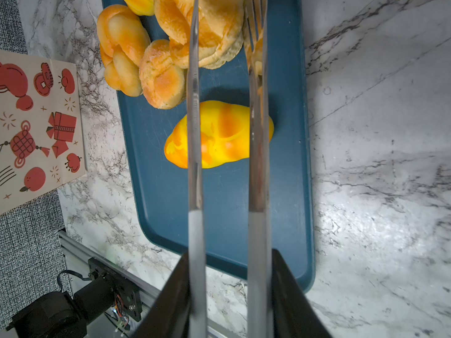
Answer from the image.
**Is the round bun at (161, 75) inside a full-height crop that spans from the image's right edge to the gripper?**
no

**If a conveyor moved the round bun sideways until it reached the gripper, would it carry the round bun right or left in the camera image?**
right

